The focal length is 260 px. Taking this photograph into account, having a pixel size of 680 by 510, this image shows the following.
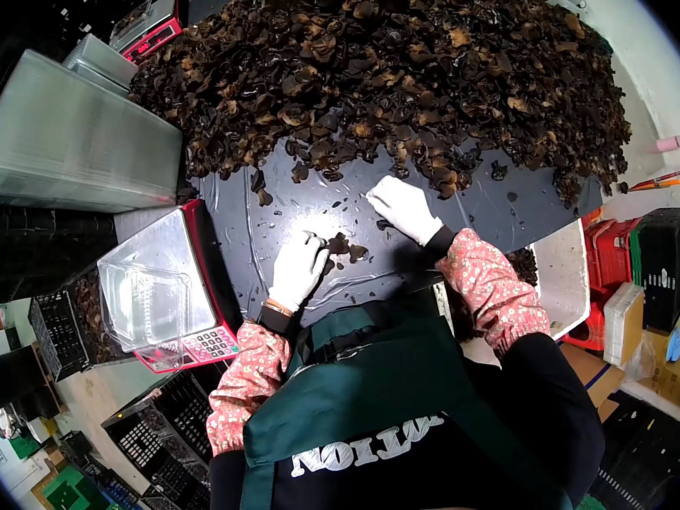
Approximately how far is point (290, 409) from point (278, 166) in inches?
17.03

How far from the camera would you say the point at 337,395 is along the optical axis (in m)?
0.223

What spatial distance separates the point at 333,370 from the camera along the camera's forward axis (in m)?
0.251

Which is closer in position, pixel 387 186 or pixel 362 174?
pixel 387 186

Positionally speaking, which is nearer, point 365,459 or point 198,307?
point 365,459

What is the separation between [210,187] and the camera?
0.499 metres

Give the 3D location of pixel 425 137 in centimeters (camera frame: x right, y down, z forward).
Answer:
(17.3, -24.0, 47.3)

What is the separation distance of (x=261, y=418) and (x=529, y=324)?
35.8 centimetres

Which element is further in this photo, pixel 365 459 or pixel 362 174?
pixel 362 174

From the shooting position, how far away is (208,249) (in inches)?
18.17

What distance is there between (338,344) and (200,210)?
1.231 feet

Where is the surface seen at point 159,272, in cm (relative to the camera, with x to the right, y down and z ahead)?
(-33.5, 2.9, 39.6)

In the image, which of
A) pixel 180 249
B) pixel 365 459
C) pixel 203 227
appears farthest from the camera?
pixel 203 227

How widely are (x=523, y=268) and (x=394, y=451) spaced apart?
1.060 meters

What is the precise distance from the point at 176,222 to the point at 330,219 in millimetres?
288

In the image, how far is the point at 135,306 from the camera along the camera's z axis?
1.303 ft

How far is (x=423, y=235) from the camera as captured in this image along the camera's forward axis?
1.423ft

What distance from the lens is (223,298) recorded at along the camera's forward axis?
481 mm

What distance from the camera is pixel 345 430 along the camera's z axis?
0.623 feet

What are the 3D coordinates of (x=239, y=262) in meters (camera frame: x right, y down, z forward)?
(-0.203, 0.015, 0.501)

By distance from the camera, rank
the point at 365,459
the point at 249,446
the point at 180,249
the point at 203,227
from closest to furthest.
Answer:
1. the point at 365,459
2. the point at 249,446
3. the point at 180,249
4. the point at 203,227

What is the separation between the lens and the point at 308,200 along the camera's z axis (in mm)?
494

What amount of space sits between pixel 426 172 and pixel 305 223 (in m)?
0.257
